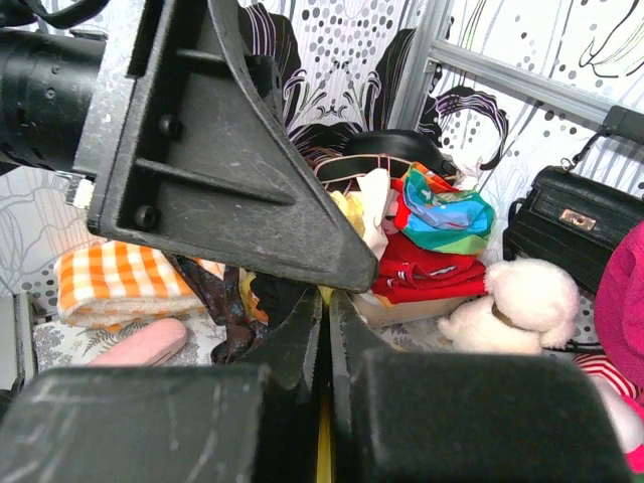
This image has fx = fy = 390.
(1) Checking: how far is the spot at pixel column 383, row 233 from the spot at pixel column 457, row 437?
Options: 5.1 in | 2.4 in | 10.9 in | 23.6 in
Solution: 23.6 in
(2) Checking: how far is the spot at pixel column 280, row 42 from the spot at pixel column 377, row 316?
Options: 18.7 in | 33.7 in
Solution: 18.7 in
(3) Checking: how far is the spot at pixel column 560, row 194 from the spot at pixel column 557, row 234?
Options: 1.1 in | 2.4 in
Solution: 2.4 in
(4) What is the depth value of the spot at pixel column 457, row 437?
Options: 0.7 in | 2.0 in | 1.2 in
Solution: 1.2 in
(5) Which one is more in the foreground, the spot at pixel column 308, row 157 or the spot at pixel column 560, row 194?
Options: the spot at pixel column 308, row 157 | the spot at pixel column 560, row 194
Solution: the spot at pixel column 560, row 194
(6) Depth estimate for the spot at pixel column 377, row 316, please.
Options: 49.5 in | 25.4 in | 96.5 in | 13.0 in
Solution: 25.4 in
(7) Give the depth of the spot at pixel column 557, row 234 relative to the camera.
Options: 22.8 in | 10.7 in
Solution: 22.8 in
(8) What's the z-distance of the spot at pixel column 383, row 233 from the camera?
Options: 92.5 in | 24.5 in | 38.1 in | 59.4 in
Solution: 24.5 in
